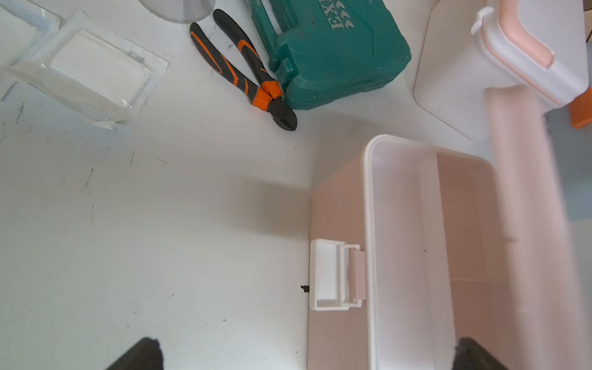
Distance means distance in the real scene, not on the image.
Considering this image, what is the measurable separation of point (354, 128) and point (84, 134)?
0.30 metres

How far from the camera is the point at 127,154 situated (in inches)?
11.80

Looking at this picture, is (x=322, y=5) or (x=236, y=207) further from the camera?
(x=322, y=5)

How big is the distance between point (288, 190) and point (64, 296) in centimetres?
22.3

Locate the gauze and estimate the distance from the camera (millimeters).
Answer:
[96, 68], 311 millimeters

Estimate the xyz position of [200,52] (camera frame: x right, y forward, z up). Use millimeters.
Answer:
(-109, 345, 143)

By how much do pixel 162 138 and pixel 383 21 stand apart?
312 millimetres

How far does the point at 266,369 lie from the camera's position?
29.1 cm

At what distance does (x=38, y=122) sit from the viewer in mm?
282

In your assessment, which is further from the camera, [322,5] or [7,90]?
[322,5]

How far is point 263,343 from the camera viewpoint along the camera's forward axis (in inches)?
11.67

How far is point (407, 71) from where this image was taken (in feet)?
1.53

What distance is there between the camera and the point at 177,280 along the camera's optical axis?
0.29m

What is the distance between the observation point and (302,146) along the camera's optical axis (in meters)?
0.37

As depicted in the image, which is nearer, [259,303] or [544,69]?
[259,303]

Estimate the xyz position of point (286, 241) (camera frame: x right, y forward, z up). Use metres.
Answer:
(-0.010, 0.330, -0.059)

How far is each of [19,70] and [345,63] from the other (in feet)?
1.07

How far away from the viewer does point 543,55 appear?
0.33m
